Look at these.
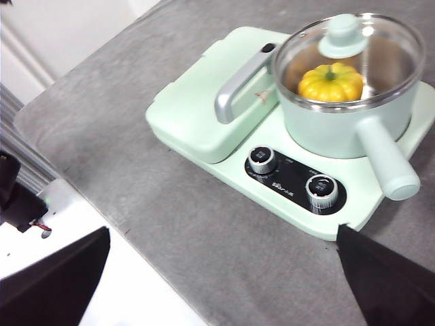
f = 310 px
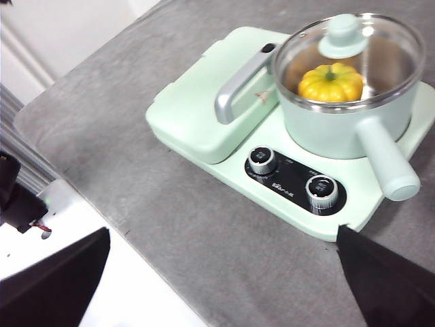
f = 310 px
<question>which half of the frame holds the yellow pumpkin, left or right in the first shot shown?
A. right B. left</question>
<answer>A.</answer>
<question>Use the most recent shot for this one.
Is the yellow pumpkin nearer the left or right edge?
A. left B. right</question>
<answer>B.</answer>
